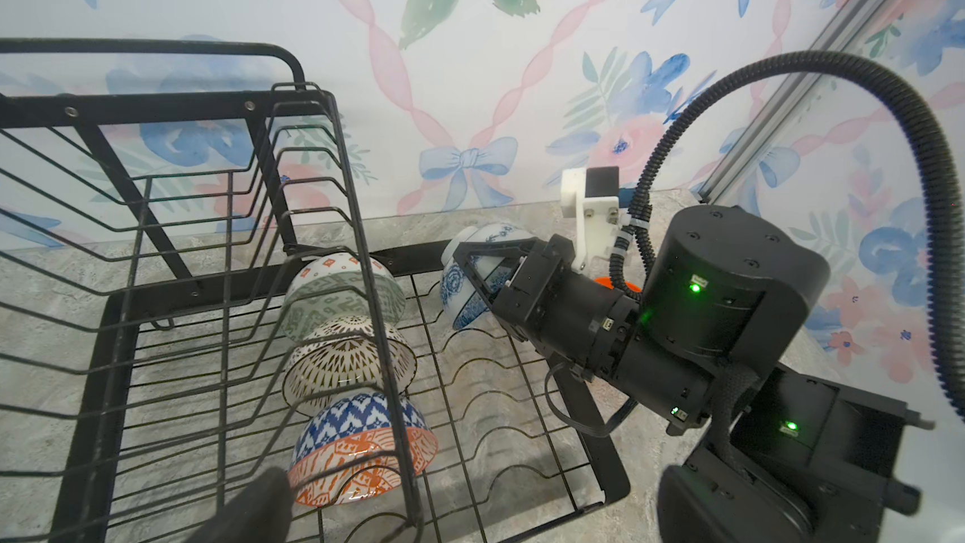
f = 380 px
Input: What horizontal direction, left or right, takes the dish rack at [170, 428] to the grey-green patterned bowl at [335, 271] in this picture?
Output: right
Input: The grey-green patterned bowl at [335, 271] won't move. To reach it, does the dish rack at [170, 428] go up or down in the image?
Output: up
